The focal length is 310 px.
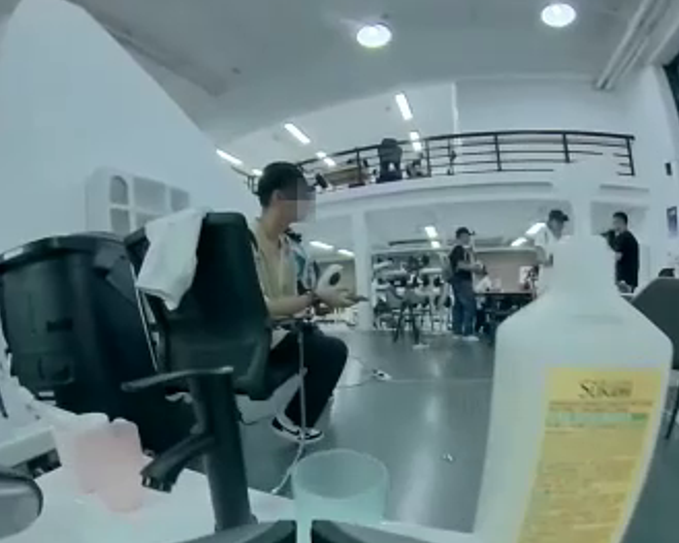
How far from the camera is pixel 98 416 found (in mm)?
341

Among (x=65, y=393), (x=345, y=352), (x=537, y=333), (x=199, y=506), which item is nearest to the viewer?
(x=537, y=333)

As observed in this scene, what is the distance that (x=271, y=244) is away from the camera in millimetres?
1335

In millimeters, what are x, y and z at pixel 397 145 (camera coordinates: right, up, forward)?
(1105, 2429, 6112)

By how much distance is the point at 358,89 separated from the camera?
587.9 centimetres

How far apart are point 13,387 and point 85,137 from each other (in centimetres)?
245.9

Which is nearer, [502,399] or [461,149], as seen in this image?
[502,399]

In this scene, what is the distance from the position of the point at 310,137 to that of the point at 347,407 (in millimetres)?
6021

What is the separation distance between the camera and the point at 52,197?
5.906 ft

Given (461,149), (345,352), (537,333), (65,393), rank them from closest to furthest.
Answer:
1. (537,333)
2. (65,393)
3. (345,352)
4. (461,149)

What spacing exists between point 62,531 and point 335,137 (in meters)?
7.008

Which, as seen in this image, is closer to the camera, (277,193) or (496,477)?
(496,477)

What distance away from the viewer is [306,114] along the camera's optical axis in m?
6.168

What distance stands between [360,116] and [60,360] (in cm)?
649.8

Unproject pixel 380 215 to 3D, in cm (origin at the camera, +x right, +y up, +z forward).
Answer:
(77.8, 106.4, 609.4)

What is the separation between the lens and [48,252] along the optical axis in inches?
34.78

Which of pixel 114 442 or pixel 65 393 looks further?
pixel 65 393

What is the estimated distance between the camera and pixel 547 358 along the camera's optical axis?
0.143 meters

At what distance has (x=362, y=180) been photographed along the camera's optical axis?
6.349m

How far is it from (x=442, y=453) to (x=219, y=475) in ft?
4.476

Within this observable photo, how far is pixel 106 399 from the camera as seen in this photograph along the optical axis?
0.902 m

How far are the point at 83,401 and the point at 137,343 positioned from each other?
33.5 cm

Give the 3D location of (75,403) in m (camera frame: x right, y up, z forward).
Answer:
(-0.994, -0.431, 0.847)
